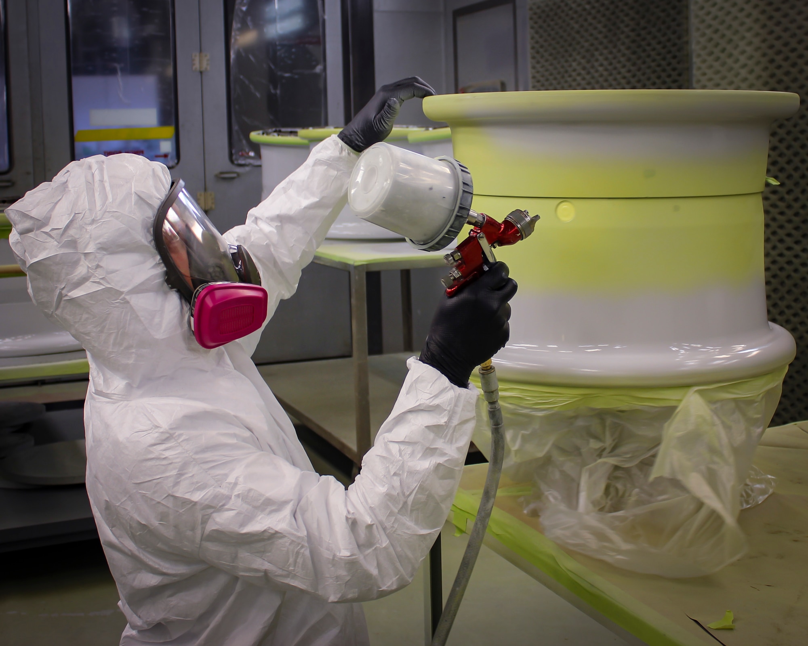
> Which one is more distant from the lens: the spot at pixel 279,275 or the black nitrile glove @ 470,325? Tell me briefly.
I'd go with the spot at pixel 279,275.
> Checking: how far is the pink respirator filter cartridge from my camera right now? Tell me briefly.
It's 1.55 m away.
> What is the depth value of the white hooded coveralls? Tell me briefly.
I'd estimate 1.56 m.
> How far into the scene is the clear plastic sheeting @ 639,469, counting from the camera? Tell me briefly.
Estimated at 1.79 m.
> i need the depth for the respirator mask
Tell me briefly.
Approximately 1.58 m.
> how far away is the black nitrile glove @ 470,325 from the white hooded coveralls @ 224,428
Tell me briefly.
roughly 0.37 m
> distance from the clear plastic sheeting @ 639,469 to the pink respirator filter cartridge @ 228,312? Tell me briefly.
That's roughly 0.71 m.
> Distance from camera to the red spray gun @ 432,207: does it exceed 3 m? (yes/no)
no
